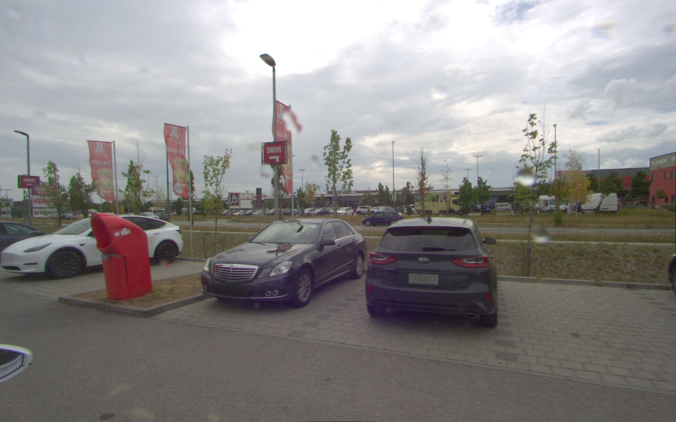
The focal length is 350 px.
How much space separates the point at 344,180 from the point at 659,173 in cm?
9368

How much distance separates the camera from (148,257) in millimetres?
6326

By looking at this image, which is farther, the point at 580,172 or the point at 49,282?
the point at 580,172

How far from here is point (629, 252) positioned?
43.5 ft

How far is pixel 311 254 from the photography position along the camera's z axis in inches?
242

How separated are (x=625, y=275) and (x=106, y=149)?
29.1 m

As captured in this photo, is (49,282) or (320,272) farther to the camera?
(49,282)

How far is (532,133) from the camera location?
12015 mm

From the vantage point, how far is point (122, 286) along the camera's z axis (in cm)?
591

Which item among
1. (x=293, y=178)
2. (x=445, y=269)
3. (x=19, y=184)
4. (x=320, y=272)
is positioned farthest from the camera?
(x=19, y=184)

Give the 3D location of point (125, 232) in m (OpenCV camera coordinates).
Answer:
(-3.69, 0.25, 5.98)

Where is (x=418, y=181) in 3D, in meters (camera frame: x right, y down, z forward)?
(5.02, -2.19, 21.72)

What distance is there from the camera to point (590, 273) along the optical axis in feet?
41.9

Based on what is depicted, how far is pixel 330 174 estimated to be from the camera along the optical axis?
46.9 ft

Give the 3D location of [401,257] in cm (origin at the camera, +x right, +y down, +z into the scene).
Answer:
(82, 49, 444)

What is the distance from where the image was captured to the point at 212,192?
18.2 meters

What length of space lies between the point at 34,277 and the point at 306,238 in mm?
7257

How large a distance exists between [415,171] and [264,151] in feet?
43.4

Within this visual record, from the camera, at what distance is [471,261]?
4.16 meters

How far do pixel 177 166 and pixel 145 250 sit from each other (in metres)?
14.7

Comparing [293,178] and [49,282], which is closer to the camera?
[49,282]

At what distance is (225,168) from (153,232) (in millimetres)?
7037

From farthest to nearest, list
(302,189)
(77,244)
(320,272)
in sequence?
1. (302,189)
2. (77,244)
3. (320,272)
